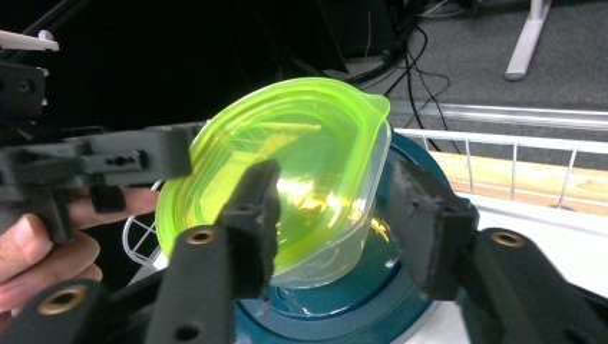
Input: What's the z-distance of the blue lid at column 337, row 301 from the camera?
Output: 14.8 cm
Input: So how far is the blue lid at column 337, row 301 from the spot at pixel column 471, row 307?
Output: 8.6 cm
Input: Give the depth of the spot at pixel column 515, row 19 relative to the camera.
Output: 147.7 cm
